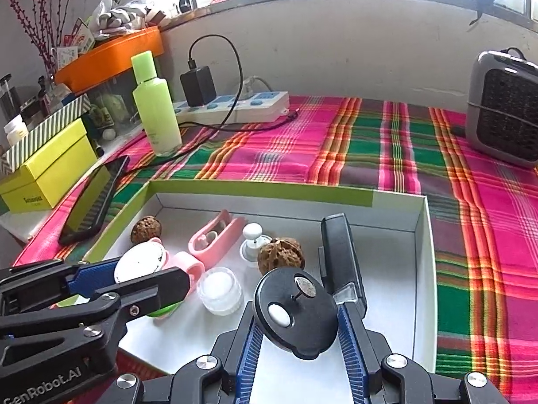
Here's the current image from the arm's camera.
Grasp planning: width of the black round disc at (295, 312)? I'd put it at 4.0 centimeters.
What's the depth to the small white jar at (220, 290)? Close to 15.9 centimeters.
